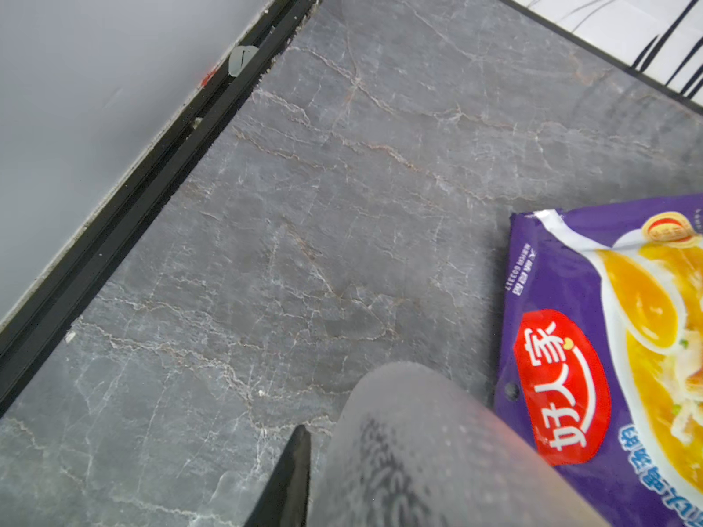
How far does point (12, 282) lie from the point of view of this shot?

About 172 mm.

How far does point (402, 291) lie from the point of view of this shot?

About 165 mm.

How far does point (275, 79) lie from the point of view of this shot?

About 187 mm.

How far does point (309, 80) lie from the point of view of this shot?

About 190 mm.

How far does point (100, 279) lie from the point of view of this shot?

About 151 mm.

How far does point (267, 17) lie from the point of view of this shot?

About 252 mm.

